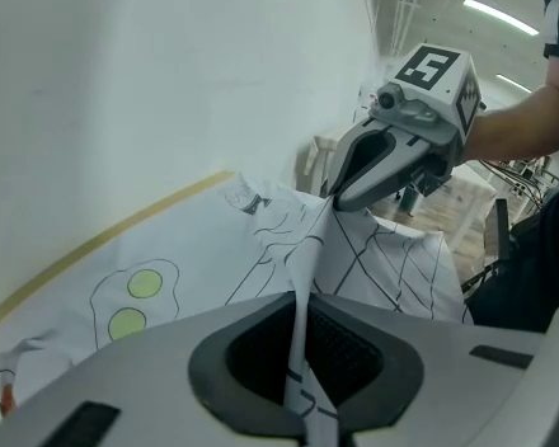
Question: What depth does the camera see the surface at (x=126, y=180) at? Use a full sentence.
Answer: The surface at (x=126, y=180) has a depth from the camera of 30.4 cm.

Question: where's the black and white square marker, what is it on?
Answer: It's on top of the hand-held gripper at upper right.

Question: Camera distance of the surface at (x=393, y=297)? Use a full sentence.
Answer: The surface at (x=393, y=297) has a depth from the camera of 24.3 cm.

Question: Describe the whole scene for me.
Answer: A wrist-view shot shows a gripper in the foreground and a second hand-held gripper at upper right, with a printed white cloth stretched between them. The cloth has black line patterns and green ovals on it, and a pale wall is behind it at left. A person's arm is at the right edge, with a bright, cluttered room in the background.

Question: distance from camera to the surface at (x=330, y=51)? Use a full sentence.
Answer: From the look of it, the surface at (x=330, y=51) is 89.5 cm from the camera.

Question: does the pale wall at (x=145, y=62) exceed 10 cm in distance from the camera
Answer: Yep

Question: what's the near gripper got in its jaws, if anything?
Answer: It has a fold of white cloth with dark lines between its jaws.

